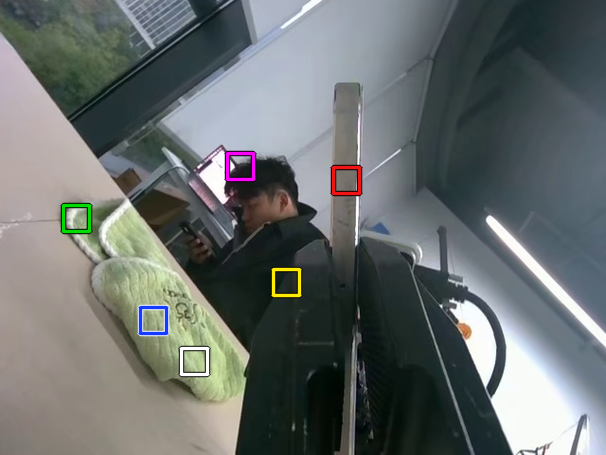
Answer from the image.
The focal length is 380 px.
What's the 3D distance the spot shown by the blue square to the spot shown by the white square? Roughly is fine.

0.06 m

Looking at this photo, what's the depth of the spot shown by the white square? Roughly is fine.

0.39 m

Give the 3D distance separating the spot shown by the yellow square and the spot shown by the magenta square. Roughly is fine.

1.05 m

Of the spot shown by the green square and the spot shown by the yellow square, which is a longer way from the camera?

The spot shown by the green square

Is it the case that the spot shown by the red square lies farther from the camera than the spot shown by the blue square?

No

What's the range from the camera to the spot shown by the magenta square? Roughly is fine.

1.09 m

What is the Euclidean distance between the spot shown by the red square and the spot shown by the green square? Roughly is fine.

0.39 m

